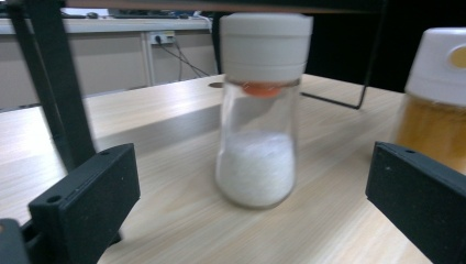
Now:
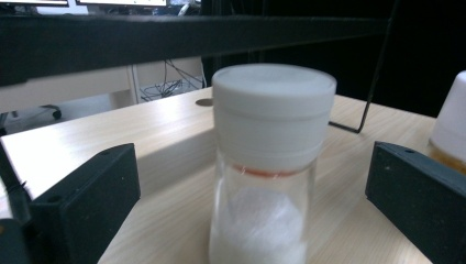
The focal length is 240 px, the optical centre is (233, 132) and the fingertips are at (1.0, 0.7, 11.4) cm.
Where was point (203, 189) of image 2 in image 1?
[213, 143]
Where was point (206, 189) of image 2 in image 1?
[215, 143]
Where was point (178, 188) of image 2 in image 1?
[190, 142]
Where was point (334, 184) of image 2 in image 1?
[330, 143]
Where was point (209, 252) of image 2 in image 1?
[216, 176]
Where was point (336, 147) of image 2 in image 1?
[335, 119]
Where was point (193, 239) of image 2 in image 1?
[204, 173]
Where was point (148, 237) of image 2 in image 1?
[165, 171]
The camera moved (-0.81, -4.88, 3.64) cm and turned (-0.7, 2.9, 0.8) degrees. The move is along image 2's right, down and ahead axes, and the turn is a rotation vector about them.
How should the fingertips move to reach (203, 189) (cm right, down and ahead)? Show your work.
Match in image 1: (213, 143)
Lens distortion: small
With the camera's turn undone = (213, 143) rotated by (0.7, -2.9, -0.8) degrees = (201, 140)
Disparity in y = 140 - 189 = -49 px
Pixels from centre = 140 - 132 = 8 px
Depth = (focal length × move down - pixels from centre × move ahead) / disparity = (240 × (-4.88) - 8 × 3.64) / (-49) = (-1171.2 - 29.12) / (-49) = -1200.32 / (-49) = 24.5 cm
Right of the camera = (x - centre x) × depth / focal length = (203 - 233) × 24.5 / 240 = -3.1 cm
Down from the camera = (y - centre y) × depth / focal length = (189 - 132) × 24.5 / 240 = 5.8 cm
From the fingertips = (right, down, depth) - fingertips = (-3.1, 5.8, 24.5) - (1.0, 0.7, 11.4) = (-4.1, 5.1, 13.1) cm
If I closed now, would that point be between the fingertips? no
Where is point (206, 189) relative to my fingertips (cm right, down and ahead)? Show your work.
Match in image 1: (215, 143)
Lens distortion: small
With the camera's turn undone = (215, 143) rotated by (0.7, -2.9, -0.8) degrees = (203, 140)
Disparity in y = 140 - 189 = -49 px
Pixels from centre = 140 - 132 = 8 px
Depth = (focal length × move down - pixels from centre × move ahead) / disparity = (240 × (-4.88) - 8 × 3.64) / (-49) = (-1171.2 - 29.12) / (-49) = -1200.32 / (-49) = 24.5 cm
Right of the camera = (x - centre x) × depth / focal length = (206 - 233) × 24.5 / 240 = -2.8 cm
Down from the camera = (y - centre y) × depth / focal length = (189 - 132) × 24.5 / 240 = 5.8 cm
From the fingertips = (right, down, depth) - fingertips = (-2.8, 5.8, 24.5) - (1.0, 0.7, 11.4) = (-3.8, 5.1, 13.1) cm
If I closed now, would that point be between the fingertips? no
